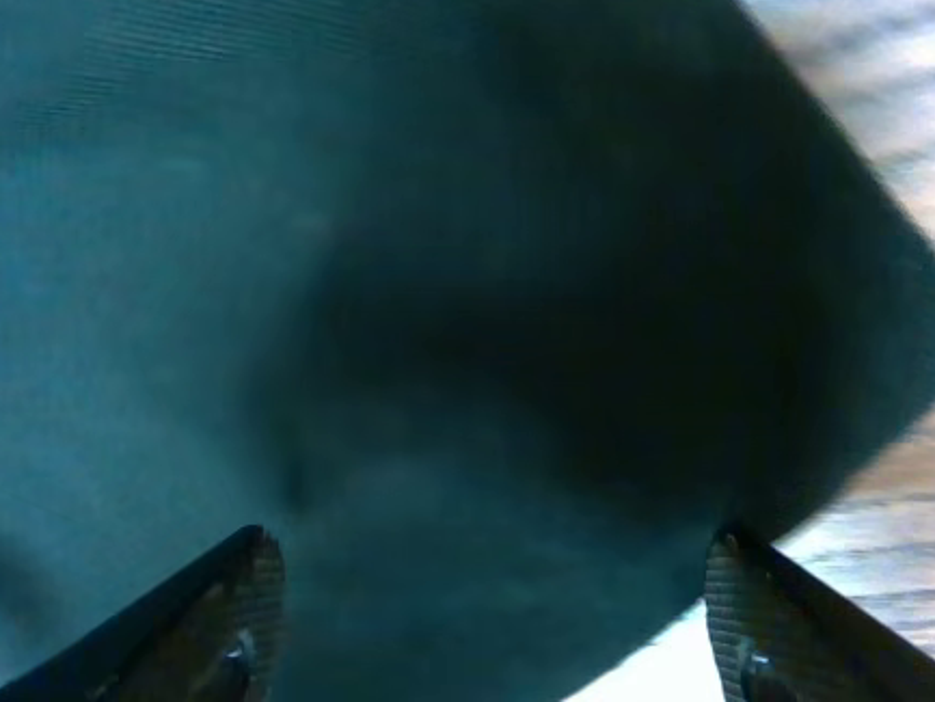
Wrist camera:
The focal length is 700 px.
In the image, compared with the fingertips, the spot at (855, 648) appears lower.
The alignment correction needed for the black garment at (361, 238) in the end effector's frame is 0.019 m left and 0.038 m up.
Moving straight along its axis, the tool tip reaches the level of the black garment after 0.027 m.
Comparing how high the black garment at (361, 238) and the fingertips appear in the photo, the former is higher.
